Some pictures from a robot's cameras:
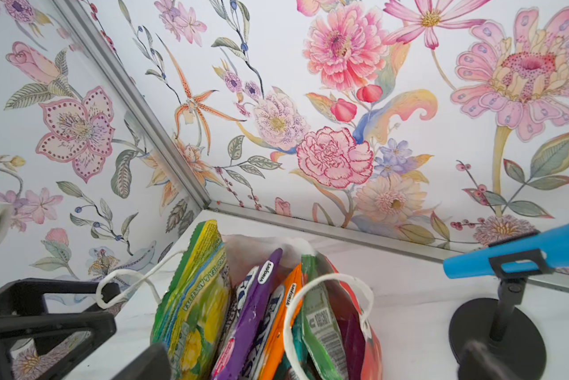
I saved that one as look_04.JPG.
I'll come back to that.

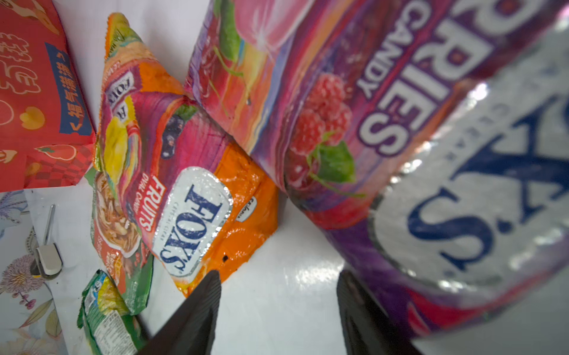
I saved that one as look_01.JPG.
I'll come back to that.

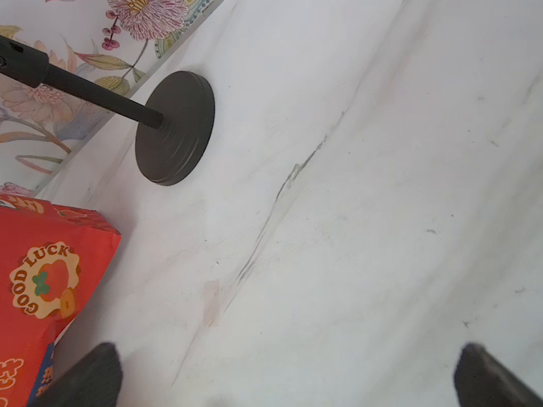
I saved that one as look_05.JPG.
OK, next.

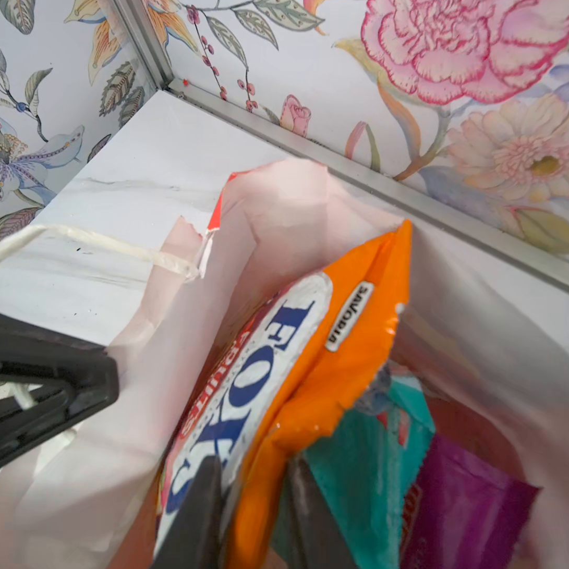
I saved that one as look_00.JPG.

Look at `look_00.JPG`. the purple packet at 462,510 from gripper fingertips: 11.9 cm.
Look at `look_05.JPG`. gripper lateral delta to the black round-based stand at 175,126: 10.2 cm left.
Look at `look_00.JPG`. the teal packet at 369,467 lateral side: Right.
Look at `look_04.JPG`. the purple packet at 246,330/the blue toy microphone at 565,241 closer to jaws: The purple packet.
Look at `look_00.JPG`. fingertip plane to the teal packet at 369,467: 1.3 cm.
